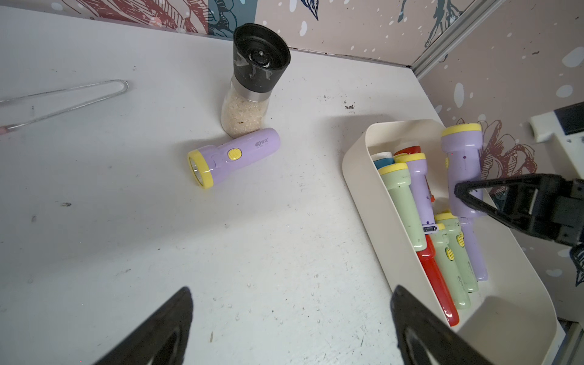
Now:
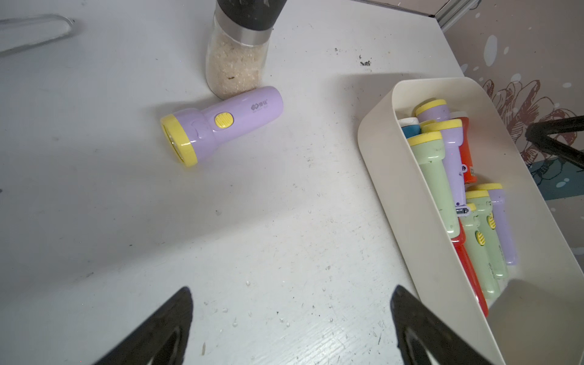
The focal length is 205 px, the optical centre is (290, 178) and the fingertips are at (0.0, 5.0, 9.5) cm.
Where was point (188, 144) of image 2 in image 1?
[208, 172]
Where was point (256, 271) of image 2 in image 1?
[256, 275]
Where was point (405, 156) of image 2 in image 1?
[376, 183]
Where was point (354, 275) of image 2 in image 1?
[339, 284]
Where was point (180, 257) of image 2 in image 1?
[196, 260]
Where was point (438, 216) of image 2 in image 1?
[404, 231]
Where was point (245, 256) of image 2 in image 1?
[247, 262]
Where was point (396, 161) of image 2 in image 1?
[371, 186]
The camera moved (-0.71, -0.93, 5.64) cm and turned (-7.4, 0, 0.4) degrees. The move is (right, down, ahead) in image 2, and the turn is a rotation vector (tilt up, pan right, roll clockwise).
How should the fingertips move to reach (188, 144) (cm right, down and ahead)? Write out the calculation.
Same point in image 1: (208, 172)
Lens distortion: small
Corrected for the turn = (208, 172) rotated by (7.4, 0, -0.4) degrees = (207, 146)
Shift in x = 207 - 188 = 19 px
Pixels from centre = 207 - 290 = -83 px
Depth = (focal length · move right - pixels from centre · move ahead) / shift = (205 · (-0.71) - (-83) · 5.64) / 19 = (-145.55 - (-468.12)) / 19 = 322.57 / 19 = 17.0 cm
Right of the camera ≈ -8.4 cm
Down from the camera ≈ -2.6 cm
From the fingertips = (right, down, depth) - fingertips = (-8.4, -2.6, 17.0) - (0.0, 5.0, 9.5) = (-8.4, -7.6, 7.5) cm
Between the fingers? no
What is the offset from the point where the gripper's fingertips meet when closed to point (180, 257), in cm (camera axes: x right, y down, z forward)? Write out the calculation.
Same point in image 1: (196, 260)
Lens distortion: small
Corrected for the turn = (196, 260) rotated by (7.4, 0, -0.4) degrees = (200, 231)
Shift in y = 231 - 257 = -26 px
Pixels from centre = 231 - 178 = 53 px
Depth = (focal length · move down - pixels from centre · move ahead) / shift = (205 · (-0.93) - 53 · 5.64) / (-26) = (-190.65 - 298.92) / (-26) = -489.57 / (-26) = 18.8 cm
Right of the camera ≈ -10.1 cm
Down from the camera ≈ 6.8 cm
From the fingertips = (right, down, depth) - fingertips = (-10.1, 6.8, 18.8) - (0.0, 5.0, 9.5) = (-10.1, 1.8, 9.3) cm
Between the fingers? no
